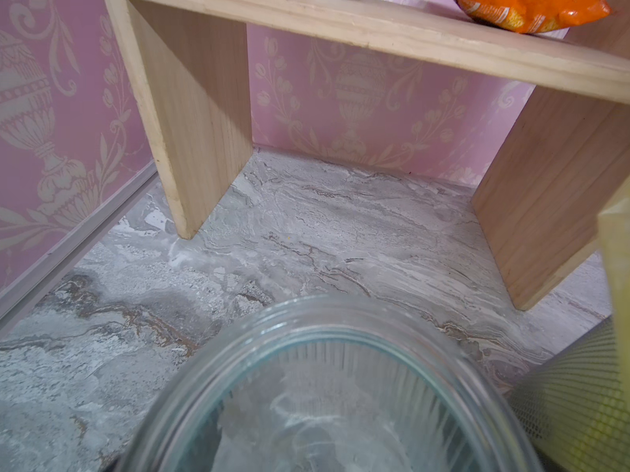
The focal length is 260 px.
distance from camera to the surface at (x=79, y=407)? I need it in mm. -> approx. 194 millimeters
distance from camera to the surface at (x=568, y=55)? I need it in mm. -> approx. 156 millimeters
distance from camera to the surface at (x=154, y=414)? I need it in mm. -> approx. 75 millimeters
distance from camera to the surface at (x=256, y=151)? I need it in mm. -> approx. 458 millimeters
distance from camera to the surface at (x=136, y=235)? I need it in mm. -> approx. 306 millimeters
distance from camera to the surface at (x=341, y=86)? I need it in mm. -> approx. 425 millimeters
